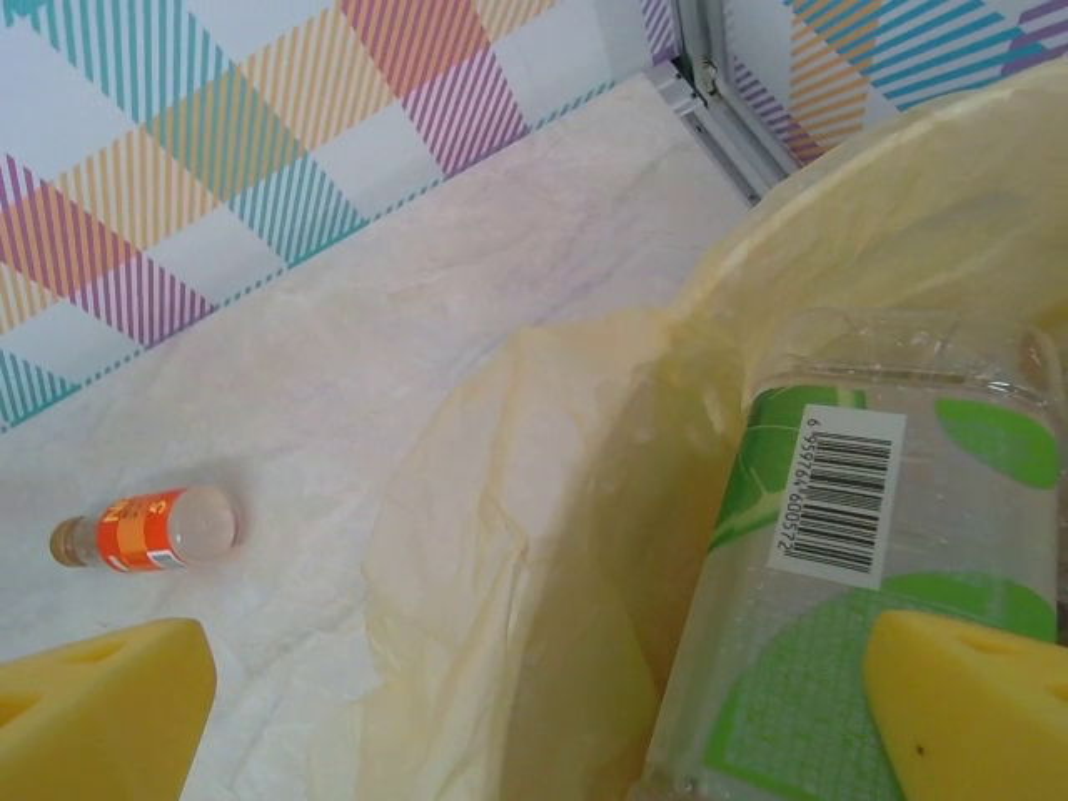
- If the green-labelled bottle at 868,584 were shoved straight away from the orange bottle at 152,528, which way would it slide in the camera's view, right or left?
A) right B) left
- A
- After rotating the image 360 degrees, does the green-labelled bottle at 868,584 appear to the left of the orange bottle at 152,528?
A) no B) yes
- A
